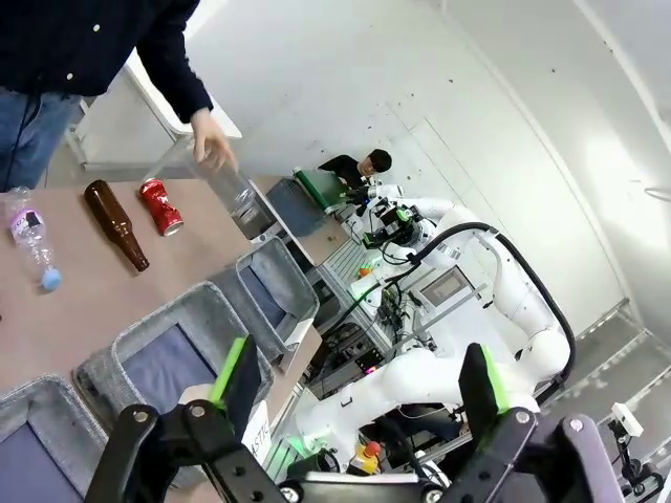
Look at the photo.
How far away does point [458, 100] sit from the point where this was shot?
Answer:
228.6 cm
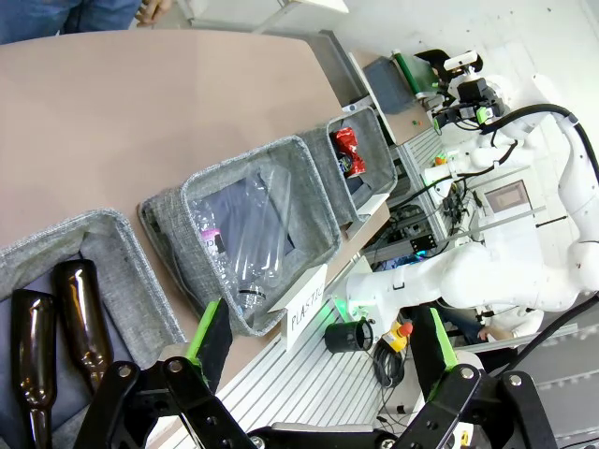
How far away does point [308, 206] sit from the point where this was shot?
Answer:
61.5 cm
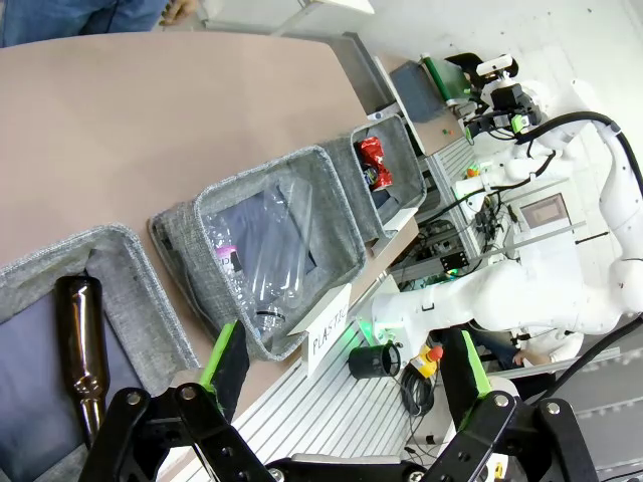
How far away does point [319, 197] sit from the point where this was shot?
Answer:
60.7 cm
